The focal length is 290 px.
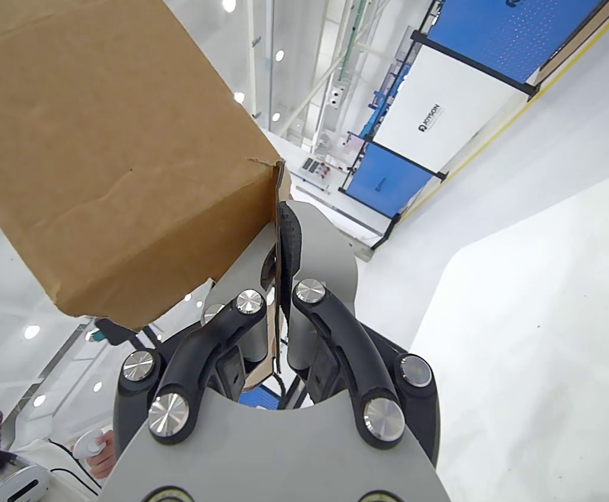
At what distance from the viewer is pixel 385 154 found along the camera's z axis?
358.4 centimetres

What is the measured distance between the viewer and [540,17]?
1.889 metres

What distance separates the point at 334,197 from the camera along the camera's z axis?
444.5cm

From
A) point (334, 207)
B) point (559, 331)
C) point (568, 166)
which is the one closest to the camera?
point (559, 331)

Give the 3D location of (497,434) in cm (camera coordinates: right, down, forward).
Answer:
(19.6, 18.9, 31.3)

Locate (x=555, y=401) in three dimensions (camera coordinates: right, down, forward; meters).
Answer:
(0.225, 0.137, 0.272)

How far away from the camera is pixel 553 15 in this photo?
1844mm

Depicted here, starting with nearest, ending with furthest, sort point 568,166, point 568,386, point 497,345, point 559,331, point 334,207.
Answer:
1. point 568,386
2. point 559,331
3. point 497,345
4. point 568,166
5. point 334,207

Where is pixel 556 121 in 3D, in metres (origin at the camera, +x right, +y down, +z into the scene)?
(1.631, -0.825, 1.812)

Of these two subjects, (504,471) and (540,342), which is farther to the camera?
(540,342)

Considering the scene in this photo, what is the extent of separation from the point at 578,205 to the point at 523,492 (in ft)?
1.048

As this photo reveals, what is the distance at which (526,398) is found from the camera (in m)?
0.303

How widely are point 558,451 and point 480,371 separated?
14.4 centimetres

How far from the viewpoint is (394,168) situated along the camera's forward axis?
3.712 metres

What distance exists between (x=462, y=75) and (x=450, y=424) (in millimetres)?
3009

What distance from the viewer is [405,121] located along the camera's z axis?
3139mm

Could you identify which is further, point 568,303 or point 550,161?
point 550,161

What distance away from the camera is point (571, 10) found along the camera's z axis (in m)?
1.767

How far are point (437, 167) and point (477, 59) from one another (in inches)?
50.97

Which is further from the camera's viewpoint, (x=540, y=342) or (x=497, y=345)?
(x=497, y=345)

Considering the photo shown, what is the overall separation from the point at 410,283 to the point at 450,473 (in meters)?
2.612

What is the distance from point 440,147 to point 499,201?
1458 millimetres

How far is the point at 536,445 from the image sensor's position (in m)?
0.268
